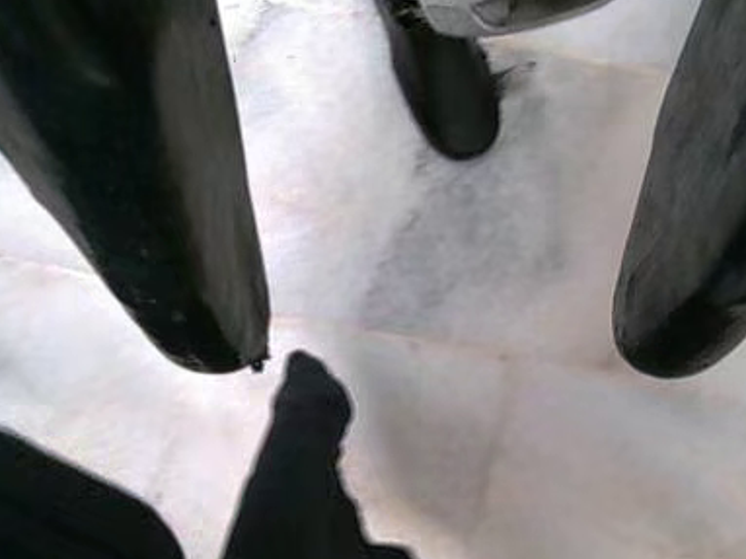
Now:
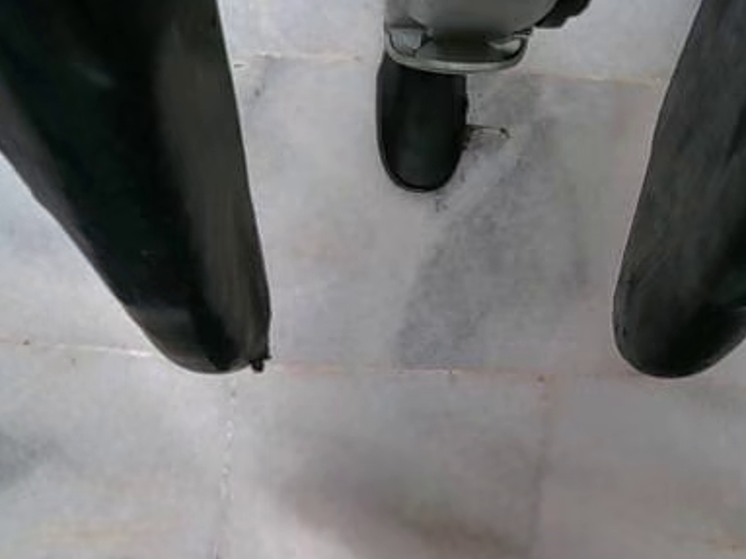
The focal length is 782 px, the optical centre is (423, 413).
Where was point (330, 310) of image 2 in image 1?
[299, 262]
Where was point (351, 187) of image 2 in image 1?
[335, 141]
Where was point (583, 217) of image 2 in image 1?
[564, 199]
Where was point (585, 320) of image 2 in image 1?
[555, 304]
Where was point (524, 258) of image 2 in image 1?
[501, 233]
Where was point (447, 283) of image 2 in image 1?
[419, 249]
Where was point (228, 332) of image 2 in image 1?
on the gripper
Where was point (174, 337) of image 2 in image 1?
on the gripper
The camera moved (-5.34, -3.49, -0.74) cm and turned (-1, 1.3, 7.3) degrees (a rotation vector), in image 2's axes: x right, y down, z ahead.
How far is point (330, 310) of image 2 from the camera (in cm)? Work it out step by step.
In image 1: (299, 262)
Lens distortion: small
With the camera's turn undone = (299, 262) rotated by (1, -1.3, -7.3) degrees = (261, 265)
Disparity in x = 261 - 330 = -69 px
Pixels from centre = 261 - 423 = -162 px
Depth = (focal length * move right - pixels from centre * move ahead) / disparity = (782 * (-5.34) - (-162) * (-0.74)) / (-69) = (-4175.88 - 119.88) / (-69) = -4295.76 / (-69) = 62.3 cm
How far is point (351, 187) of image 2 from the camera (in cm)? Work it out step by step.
In image 1: (335, 141)
Lens distortion: small
With the camera's turn undone = (335, 141) rotated by (1, -1.3, -7.3) degrees = (281, 139)
Disparity in x = 281 - 351 = -70 px
Pixels from centre = 281 - 423 = -142 px
Depth = (focal length * move right - pixels from centre * move ahead) / disparity = (782 * (-5.34) - (-142) * (-0.74)) / (-70) = (-4175.88 - 105.08) / (-70) = -4280.96 / (-70) = 61.2 cm
